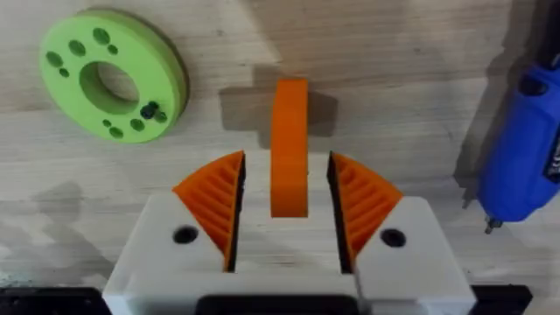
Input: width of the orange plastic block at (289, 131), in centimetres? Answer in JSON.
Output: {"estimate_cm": 1.8}
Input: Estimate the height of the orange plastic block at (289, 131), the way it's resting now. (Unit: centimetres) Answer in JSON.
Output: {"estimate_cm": 8.8}
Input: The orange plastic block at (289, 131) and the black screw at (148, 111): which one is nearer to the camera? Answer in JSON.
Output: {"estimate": "orange plastic block"}
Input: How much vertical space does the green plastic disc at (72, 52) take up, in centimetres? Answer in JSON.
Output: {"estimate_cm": 2.9}
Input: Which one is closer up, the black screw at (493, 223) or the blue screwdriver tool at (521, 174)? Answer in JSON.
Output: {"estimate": "blue screwdriver tool"}
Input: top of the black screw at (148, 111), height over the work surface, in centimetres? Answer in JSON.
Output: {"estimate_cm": 3.1}
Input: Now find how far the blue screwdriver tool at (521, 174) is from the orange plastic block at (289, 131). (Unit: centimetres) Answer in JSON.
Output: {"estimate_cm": 15.6}
